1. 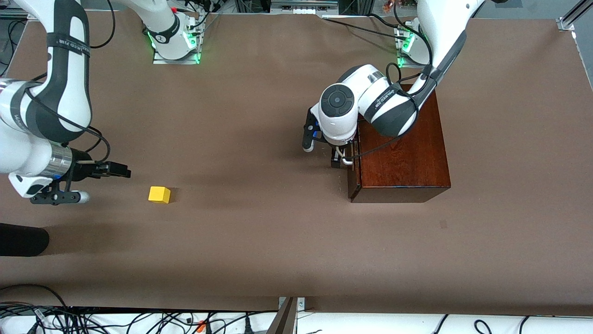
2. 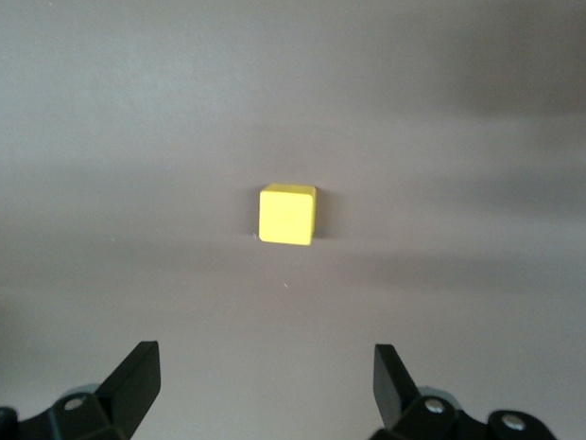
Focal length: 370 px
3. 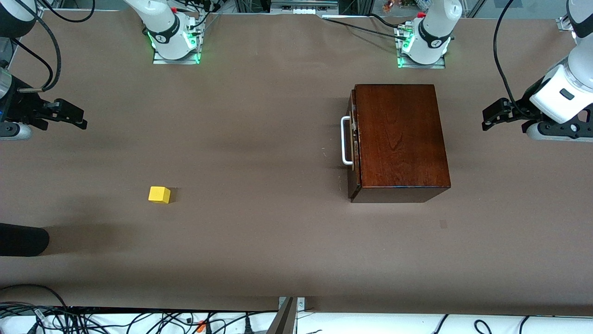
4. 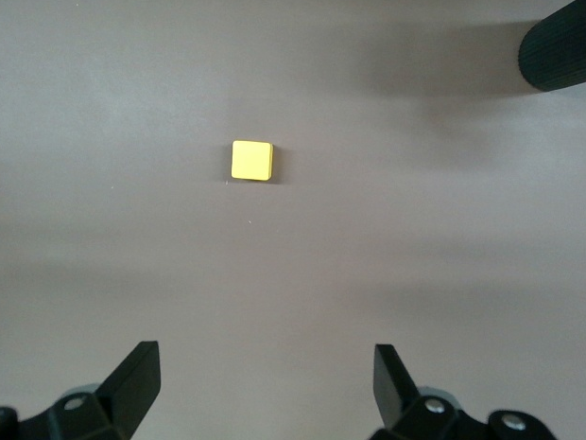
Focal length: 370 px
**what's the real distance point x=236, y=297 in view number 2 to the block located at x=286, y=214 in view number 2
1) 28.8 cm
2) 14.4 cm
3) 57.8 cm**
2

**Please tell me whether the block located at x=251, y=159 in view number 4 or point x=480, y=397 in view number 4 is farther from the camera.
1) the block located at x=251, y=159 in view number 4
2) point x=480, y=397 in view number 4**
2

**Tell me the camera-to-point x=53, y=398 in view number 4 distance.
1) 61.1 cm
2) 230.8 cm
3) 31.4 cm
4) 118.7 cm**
1

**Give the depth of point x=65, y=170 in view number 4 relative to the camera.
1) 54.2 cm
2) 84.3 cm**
1

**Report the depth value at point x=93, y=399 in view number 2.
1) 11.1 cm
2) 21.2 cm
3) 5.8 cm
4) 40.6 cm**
1

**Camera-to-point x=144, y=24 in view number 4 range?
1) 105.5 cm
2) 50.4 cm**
2

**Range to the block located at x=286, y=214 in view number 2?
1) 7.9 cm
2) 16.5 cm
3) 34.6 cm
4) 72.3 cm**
3

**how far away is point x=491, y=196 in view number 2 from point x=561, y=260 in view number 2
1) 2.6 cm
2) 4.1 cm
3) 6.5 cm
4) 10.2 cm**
4

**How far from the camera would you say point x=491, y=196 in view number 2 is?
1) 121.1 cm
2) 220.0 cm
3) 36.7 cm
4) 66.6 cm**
3

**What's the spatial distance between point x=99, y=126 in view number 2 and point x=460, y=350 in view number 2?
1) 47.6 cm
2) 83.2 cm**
1

